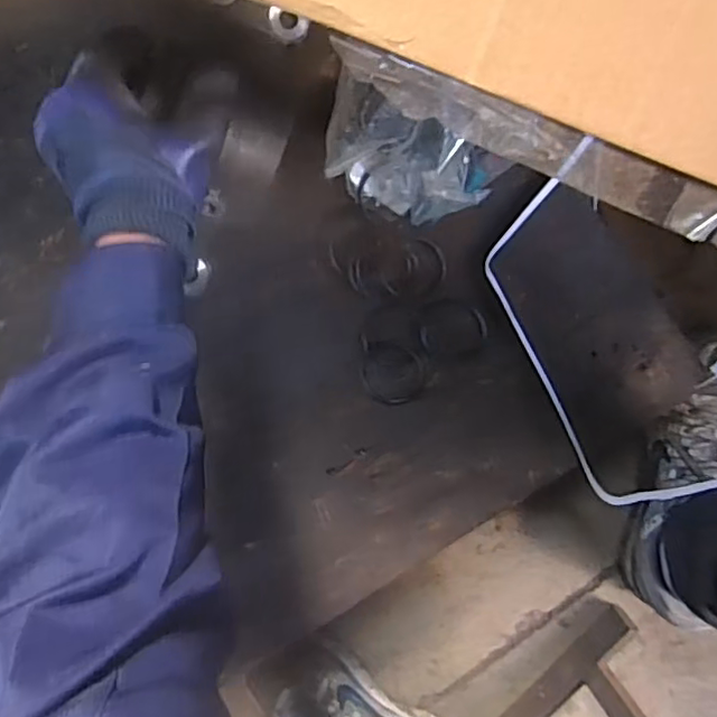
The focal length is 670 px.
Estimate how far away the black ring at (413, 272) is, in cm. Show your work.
Edge pixels: (415, 238), (415, 299)
Real size ≈ 4.9 cm
Size in the image = 299 − 238 = 61 px
Depth = focal length × real size / size in the image = 670 × 4.9 / 61 = 53.8 cm
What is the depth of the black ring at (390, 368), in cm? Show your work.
Edge pixels: (361, 372), (430, 372)
Real size ≈ 5.6 cm
Size in the image = 430 − 361 = 69 px
Depth = focal length × real size / size in the image = 670 × 5.6 / 69 = 54.4 cm
